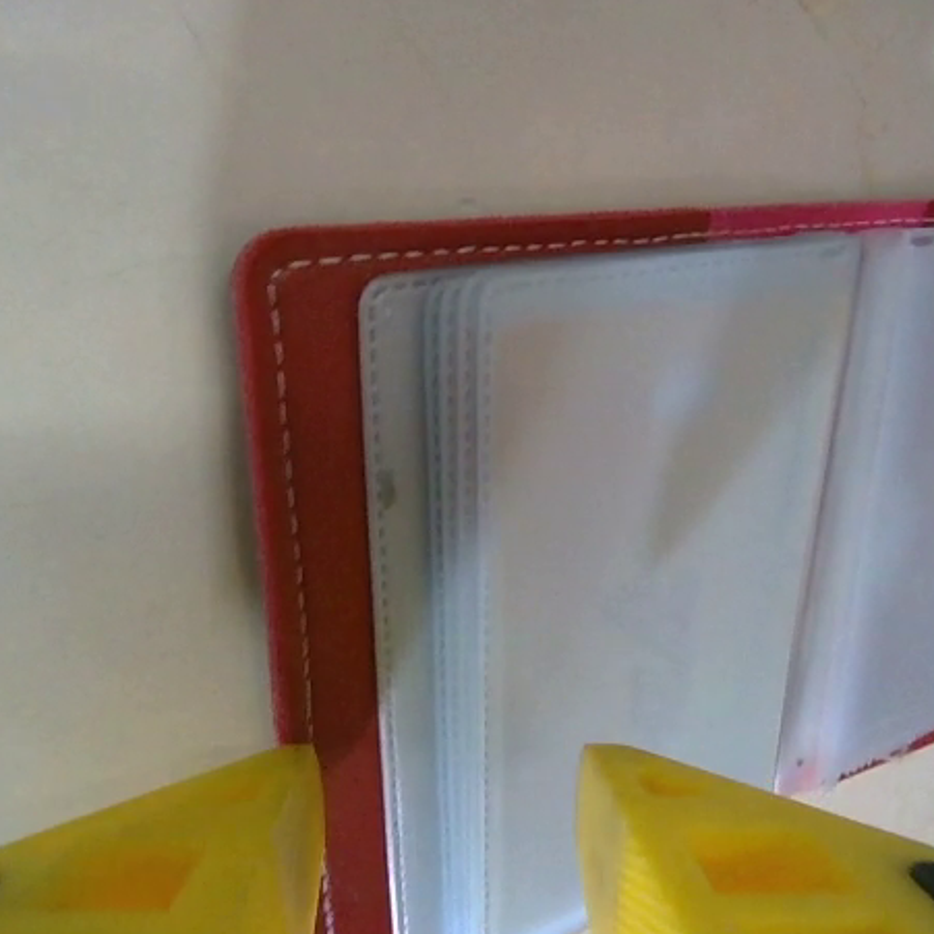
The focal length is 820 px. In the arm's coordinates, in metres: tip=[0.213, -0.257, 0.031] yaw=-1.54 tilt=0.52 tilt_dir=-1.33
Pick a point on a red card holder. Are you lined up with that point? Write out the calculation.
Red card holder: pixel (299, 282)
Spot straight below the gripper: (410, 740)
Offset right in the image: about -0.009 m
Offset up in the image: about 0.056 m
Image right, in the arm's axes = (cos(yaw), sin(yaw)) = (cos(-1.54), sin(-1.54)) = (0.031, -1.000)
Image up, in the arm's axes = (-sin(yaw), cos(yaw)) = (1.000, 0.031)
Move = offset right * image right + offset up * image up = -0.009 * (0.031, -1.000) + 0.056 * (1.000, 0.031) = (0.056, 0.011) m
New position = tip + move = (0.213, -0.257) + (0.056, 0.011) = (0.269, -0.246) m
Distance to move = sqrt(0.056^2 + 0.011^2) = 0.057 m
Lined up (within 0.02 m)? 0.057 >= 0.02, so no
